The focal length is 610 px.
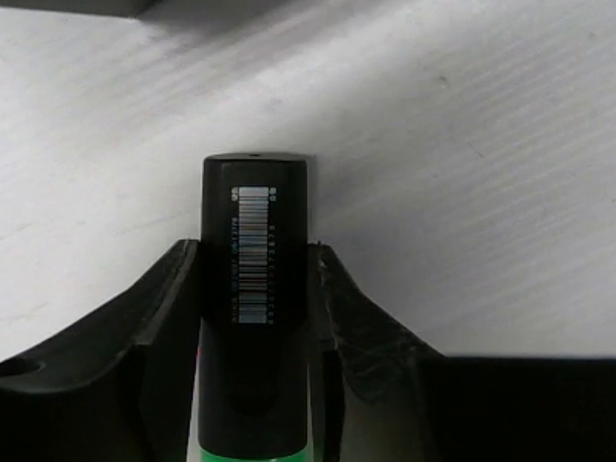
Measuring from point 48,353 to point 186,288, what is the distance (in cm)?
3.8

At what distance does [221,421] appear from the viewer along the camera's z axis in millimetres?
144

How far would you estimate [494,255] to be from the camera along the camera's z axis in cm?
15.6

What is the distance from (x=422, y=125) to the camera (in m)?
0.15

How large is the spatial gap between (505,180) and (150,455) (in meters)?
0.11

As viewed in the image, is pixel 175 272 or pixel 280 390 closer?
pixel 175 272

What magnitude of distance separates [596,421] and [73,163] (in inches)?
5.79

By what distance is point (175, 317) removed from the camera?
0.10 metres

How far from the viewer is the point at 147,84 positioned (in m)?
0.15

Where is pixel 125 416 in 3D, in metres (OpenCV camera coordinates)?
(-0.021, 0.021, 0.070)

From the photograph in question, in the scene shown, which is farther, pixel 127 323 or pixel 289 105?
pixel 289 105

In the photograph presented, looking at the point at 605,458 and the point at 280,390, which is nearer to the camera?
the point at 605,458

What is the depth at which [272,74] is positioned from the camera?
146 millimetres

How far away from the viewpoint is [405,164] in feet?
0.49

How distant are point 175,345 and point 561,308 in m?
0.10

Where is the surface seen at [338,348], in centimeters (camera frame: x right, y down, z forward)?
(0.4, 1.6, 8.4)

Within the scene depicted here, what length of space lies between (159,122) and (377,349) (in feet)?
0.30

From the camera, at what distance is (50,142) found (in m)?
0.15

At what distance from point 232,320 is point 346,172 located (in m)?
0.05

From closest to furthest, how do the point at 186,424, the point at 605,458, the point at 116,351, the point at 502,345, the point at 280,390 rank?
the point at 605,458 < the point at 116,351 < the point at 186,424 < the point at 280,390 < the point at 502,345

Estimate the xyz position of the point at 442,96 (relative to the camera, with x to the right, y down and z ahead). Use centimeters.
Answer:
(3.2, -3.2, 14.5)

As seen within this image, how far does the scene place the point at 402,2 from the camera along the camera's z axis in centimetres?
13.9

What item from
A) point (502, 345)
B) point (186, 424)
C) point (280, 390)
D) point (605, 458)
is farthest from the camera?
point (502, 345)
